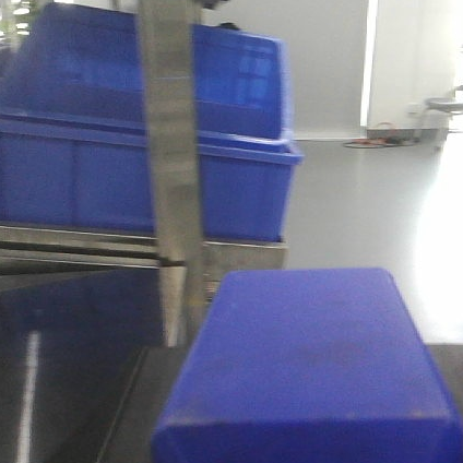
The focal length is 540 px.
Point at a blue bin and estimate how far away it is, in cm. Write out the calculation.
Pixel: (311, 405)
Opposite edges: (171, 391), (448, 391)
Apparent size = 448 - 171 = 277 px
True size ~ 3.8 cm
Depth = focal length * true size / apparent size = 540 * 3.8 / 277 = 7.4 cm
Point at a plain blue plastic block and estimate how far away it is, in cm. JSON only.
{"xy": [75, 71], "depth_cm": 108.3}
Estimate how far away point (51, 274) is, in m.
0.765
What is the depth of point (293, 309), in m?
0.099
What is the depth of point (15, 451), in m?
0.430
